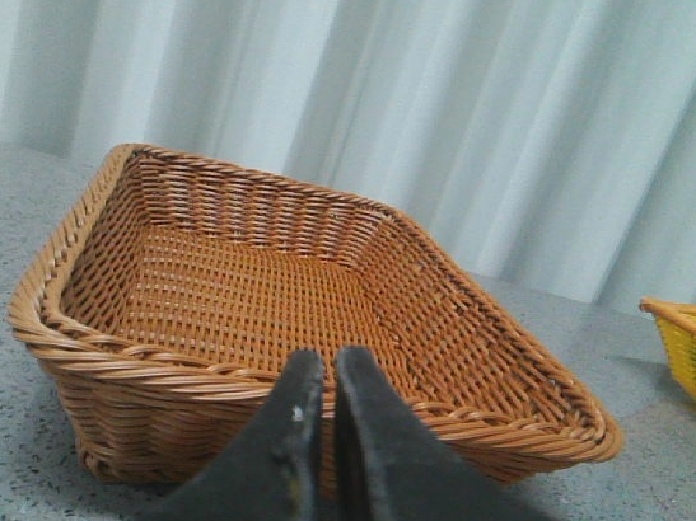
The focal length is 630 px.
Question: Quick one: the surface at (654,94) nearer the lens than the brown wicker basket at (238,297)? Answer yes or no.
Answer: no

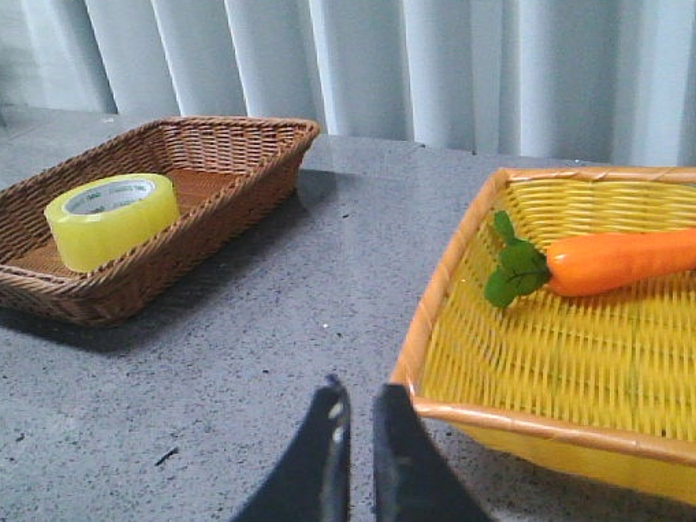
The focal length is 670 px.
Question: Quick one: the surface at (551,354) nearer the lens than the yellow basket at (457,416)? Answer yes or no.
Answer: no

